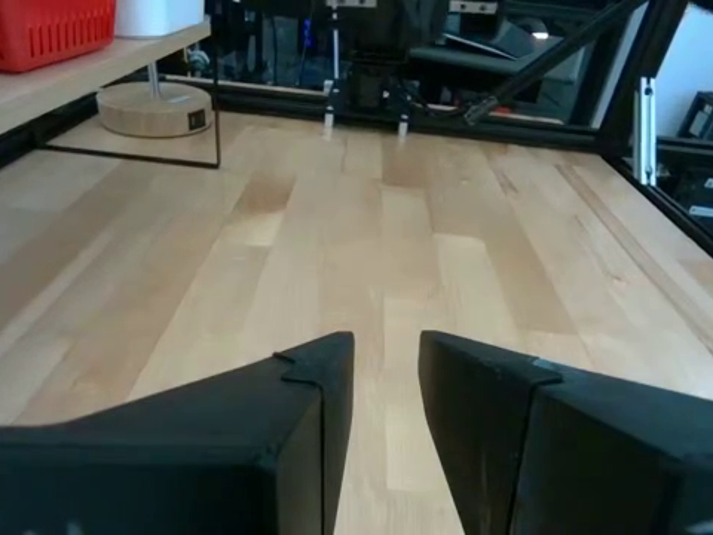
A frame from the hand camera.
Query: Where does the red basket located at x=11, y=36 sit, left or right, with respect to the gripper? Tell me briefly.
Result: With the gripper as reference, the red basket located at x=11, y=36 sits to the left.
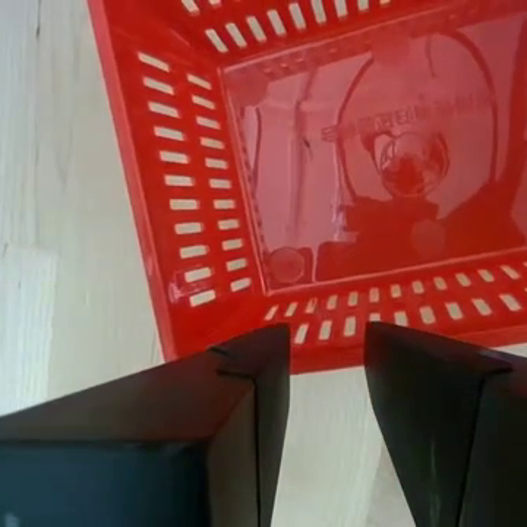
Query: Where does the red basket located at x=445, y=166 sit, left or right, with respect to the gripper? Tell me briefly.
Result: With the gripper as reference, the red basket located at x=445, y=166 sits to the right.
